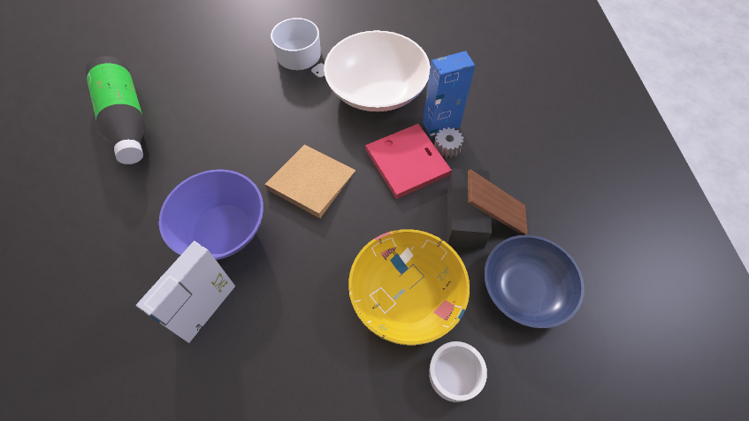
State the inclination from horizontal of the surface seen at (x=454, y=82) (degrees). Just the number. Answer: 90
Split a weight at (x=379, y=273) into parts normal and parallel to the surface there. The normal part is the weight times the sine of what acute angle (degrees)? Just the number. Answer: 58
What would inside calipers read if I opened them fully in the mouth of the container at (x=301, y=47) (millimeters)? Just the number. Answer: 64
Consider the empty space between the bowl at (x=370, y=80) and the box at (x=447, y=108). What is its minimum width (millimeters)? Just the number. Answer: 19
